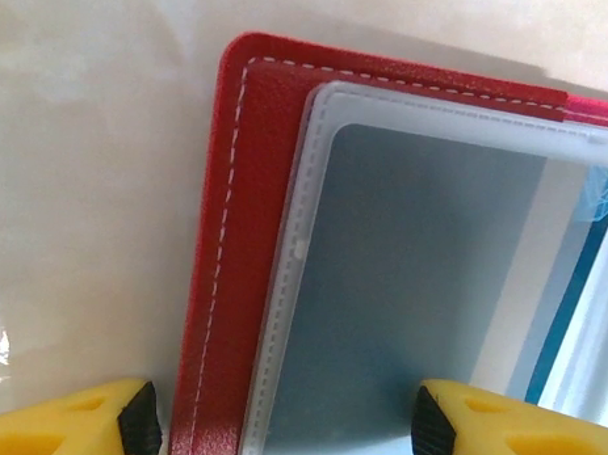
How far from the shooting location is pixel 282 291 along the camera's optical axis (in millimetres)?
83

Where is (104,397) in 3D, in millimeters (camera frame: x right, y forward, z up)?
(-31, 81, -27)

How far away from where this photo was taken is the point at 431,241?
0.09m

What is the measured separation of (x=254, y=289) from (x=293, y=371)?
0.02 metres

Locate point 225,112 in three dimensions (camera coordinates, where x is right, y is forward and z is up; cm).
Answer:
(-1.1, 7.4, 1.7)

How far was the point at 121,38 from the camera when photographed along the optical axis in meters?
0.07

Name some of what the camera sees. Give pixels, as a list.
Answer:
- clear sleeve [420, 276]

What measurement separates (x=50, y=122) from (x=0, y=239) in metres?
0.02

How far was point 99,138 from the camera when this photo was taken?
0.252ft

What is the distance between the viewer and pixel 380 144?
7.8cm

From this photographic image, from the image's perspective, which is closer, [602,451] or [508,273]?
[602,451]

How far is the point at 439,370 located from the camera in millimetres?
96

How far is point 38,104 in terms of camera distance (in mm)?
73

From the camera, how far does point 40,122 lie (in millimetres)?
74

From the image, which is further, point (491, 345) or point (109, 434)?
point (491, 345)

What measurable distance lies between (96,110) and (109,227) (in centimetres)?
1.8

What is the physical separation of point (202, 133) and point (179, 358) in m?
0.04

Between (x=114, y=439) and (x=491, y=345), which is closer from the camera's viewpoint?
(x=114, y=439)
